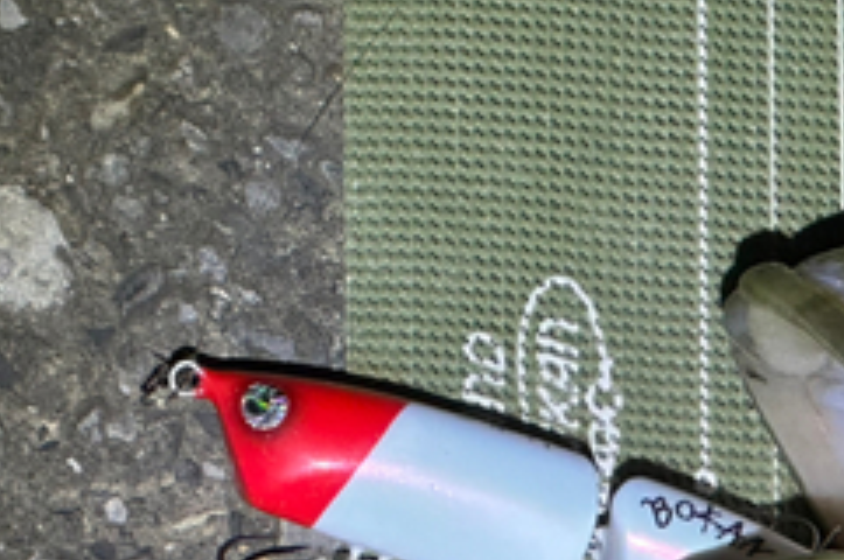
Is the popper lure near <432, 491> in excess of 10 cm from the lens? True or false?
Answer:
True
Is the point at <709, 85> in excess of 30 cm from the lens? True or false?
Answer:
True
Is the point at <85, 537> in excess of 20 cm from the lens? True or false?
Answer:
True
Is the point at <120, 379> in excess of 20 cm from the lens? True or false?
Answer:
True
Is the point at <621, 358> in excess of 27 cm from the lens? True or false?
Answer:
True
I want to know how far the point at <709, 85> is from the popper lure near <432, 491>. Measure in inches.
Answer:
3.1 in
